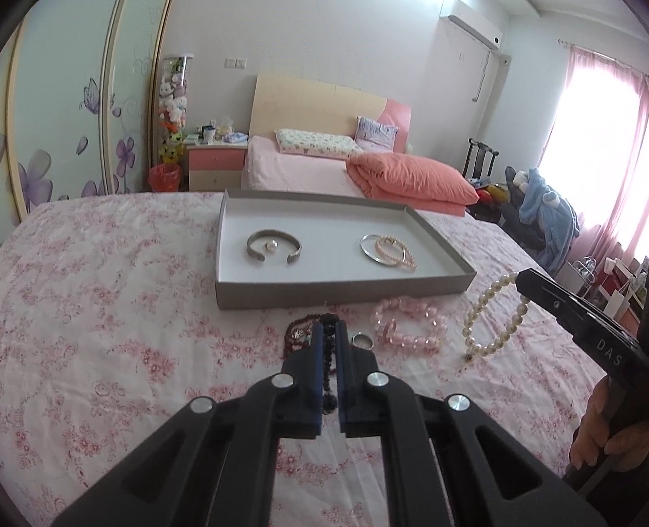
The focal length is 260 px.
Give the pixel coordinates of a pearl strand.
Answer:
[497, 320]

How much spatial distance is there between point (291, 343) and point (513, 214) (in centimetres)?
219.5

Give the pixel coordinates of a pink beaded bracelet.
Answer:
(396, 251)

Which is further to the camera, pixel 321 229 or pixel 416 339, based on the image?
pixel 321 229

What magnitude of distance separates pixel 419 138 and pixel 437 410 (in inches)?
114.76

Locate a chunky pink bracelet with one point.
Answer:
(409,326)

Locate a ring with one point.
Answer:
(362, 340)

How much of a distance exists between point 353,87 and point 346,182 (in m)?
1.201

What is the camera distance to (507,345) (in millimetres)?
264

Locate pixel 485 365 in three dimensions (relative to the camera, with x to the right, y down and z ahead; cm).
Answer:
(17.6, 11.2, 23.3)

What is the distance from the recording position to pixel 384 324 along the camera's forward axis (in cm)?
26.1

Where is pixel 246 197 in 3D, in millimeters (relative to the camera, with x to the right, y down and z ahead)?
(-118, -99, 376)

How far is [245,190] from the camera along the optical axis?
0.370 metres

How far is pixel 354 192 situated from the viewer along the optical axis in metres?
1.396

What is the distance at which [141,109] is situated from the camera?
1329mm

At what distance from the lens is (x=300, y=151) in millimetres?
1729

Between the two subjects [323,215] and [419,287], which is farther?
[323,215]

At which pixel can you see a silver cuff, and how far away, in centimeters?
(273, 247), 31.5 centimeters

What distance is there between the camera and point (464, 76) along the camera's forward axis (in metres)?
2.040

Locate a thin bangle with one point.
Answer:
[373,247]

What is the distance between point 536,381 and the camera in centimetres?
21.8

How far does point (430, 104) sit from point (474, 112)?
2.318ft
